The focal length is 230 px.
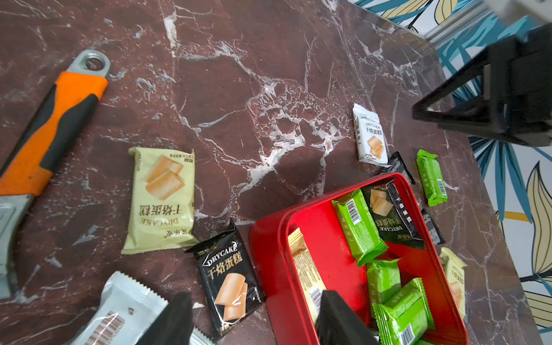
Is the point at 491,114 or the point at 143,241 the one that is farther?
the point at 491,114

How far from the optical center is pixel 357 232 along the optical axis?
27.3 cm

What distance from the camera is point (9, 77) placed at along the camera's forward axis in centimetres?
14.8

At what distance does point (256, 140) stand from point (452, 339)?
289 mm

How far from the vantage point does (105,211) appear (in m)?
0.161

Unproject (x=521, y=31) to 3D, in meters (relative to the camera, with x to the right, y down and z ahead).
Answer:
(0.520, -0.282, 0.542)

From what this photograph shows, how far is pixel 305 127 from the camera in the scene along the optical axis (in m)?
0.298

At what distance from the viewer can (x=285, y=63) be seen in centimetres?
30.8

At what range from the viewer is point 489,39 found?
583 mm

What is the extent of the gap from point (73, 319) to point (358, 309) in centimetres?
25.7

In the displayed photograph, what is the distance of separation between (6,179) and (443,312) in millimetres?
405

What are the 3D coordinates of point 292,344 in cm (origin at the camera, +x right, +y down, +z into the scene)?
(1.2, 12.7, 18.5)

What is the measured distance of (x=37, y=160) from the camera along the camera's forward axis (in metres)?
0.136

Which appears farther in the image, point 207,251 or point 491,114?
point 491,114

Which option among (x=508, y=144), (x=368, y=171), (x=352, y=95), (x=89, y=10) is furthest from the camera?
(x=508, y=144)

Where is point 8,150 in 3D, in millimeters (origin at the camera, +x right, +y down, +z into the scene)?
(-181, -14, 139)

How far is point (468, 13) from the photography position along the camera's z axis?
0.592m

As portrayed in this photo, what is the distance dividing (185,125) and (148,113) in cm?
3.3

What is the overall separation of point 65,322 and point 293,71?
1.054 feet

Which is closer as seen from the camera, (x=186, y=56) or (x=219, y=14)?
(x=186, y=56)

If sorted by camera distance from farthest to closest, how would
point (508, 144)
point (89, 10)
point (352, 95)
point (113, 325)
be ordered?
point (508, 144) → point (352, 95) → point (89, 10) → point (113, 325)

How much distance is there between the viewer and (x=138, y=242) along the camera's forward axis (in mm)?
157

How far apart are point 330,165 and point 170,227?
0.205m
